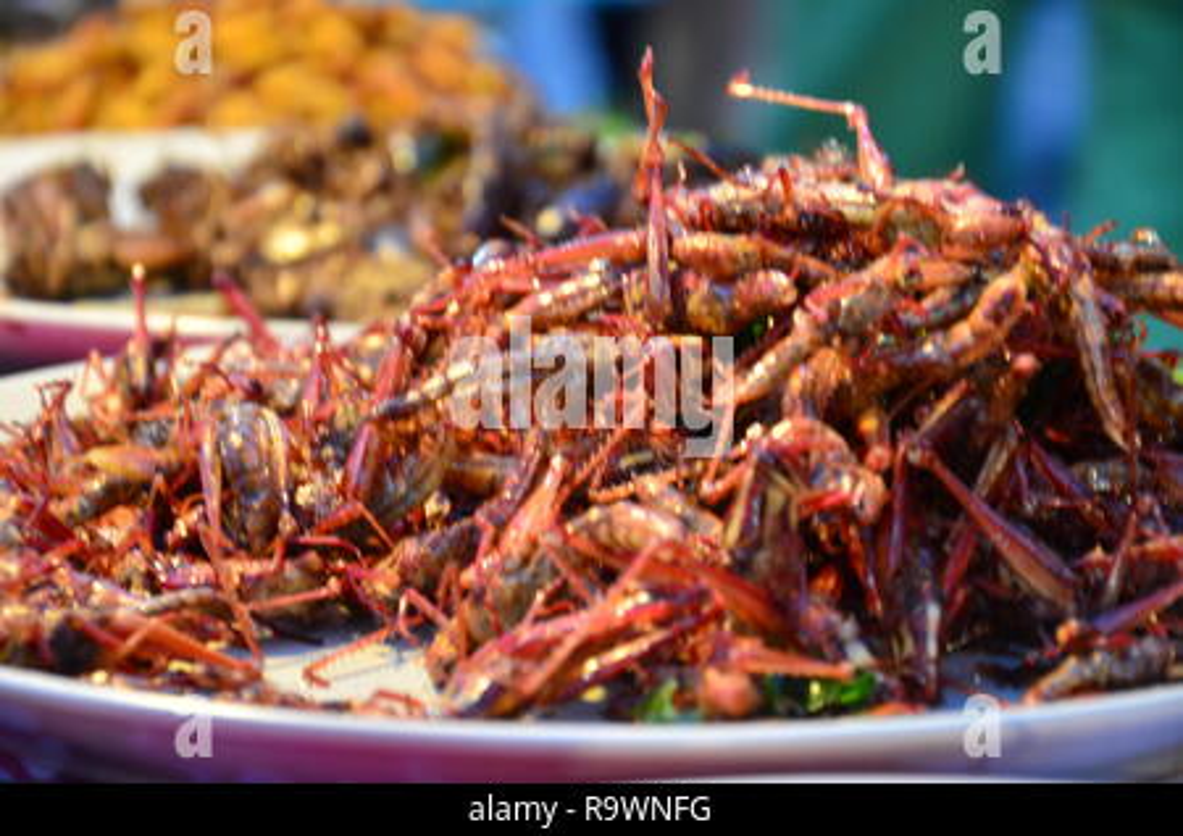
- How far back from the lens is the green leaf garnish located at x=818, y=695? No need to be exact.
- 21 inches.
